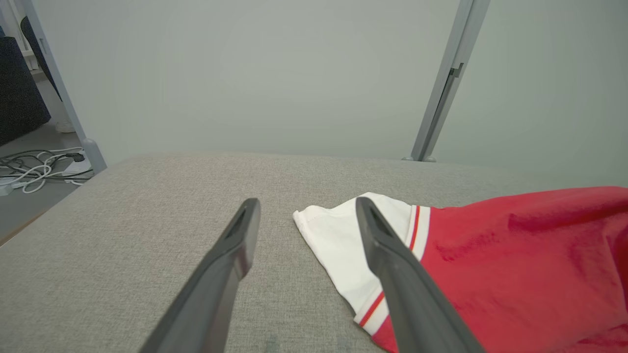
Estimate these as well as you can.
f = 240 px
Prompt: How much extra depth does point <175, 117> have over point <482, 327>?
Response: 19.8 inches.

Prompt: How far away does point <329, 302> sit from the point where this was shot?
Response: 7.5 inches.

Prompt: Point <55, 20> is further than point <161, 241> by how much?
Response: 11.3 inches.

